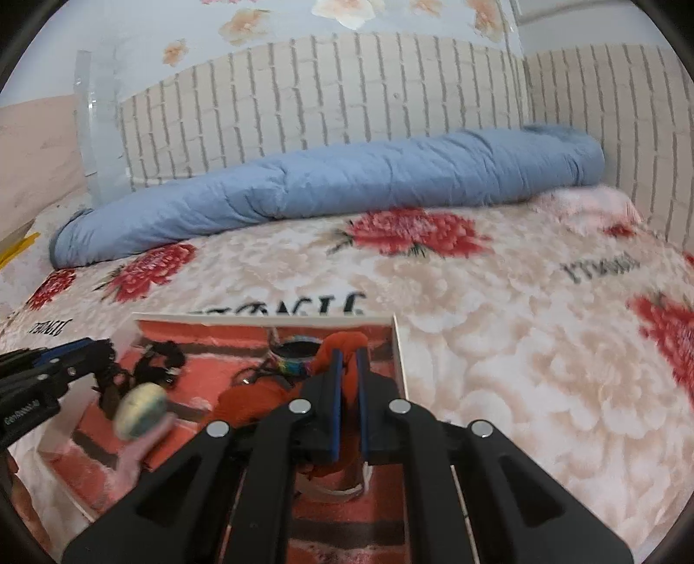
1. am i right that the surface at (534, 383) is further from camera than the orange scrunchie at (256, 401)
yes
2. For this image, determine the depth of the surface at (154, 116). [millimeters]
around 726 millimeters
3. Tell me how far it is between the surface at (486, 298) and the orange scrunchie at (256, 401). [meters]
around 0.263 meters
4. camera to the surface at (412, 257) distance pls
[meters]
around 0.376 meters
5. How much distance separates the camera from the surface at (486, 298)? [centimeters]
around 27.3 centimeters
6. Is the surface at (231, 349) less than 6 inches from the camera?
no
